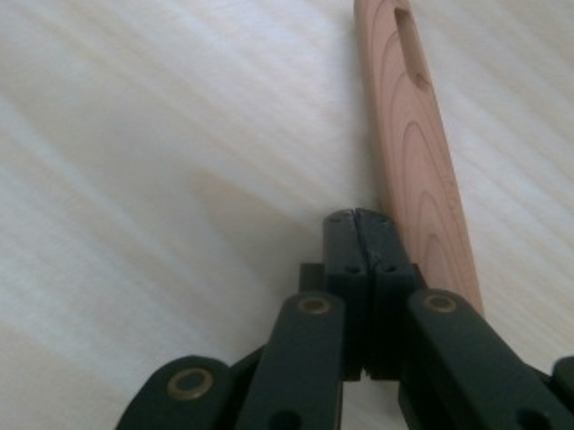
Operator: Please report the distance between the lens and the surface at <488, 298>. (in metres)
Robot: 0.120
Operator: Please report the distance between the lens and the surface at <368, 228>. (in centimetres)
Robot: 8.6
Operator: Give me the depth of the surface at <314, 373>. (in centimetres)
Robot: 5.4
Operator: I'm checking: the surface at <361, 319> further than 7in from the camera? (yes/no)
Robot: No.
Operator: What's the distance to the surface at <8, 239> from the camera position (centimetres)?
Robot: 11.8
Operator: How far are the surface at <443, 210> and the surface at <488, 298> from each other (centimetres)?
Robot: 5.5
